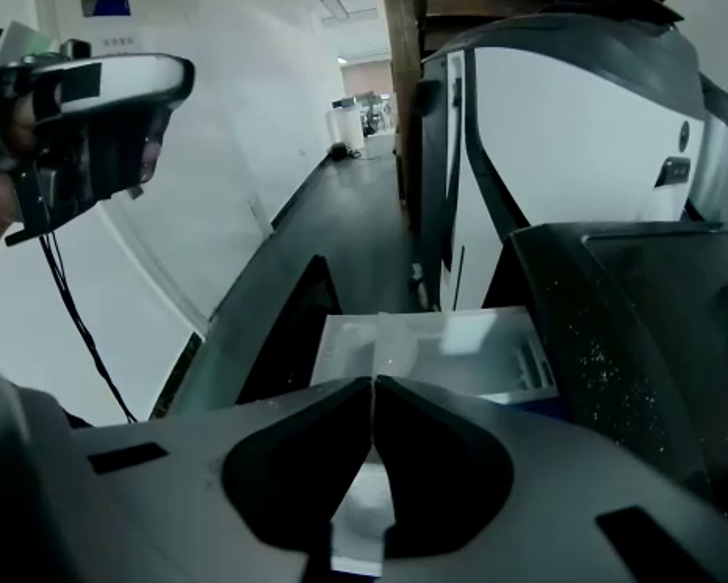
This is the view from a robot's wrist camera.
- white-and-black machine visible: Yes
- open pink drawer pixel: Not in frame
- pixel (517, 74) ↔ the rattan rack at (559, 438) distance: No rattan rack in this image
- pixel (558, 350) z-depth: 92 millimeters
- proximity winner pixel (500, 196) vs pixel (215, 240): Pixel (500, 196)
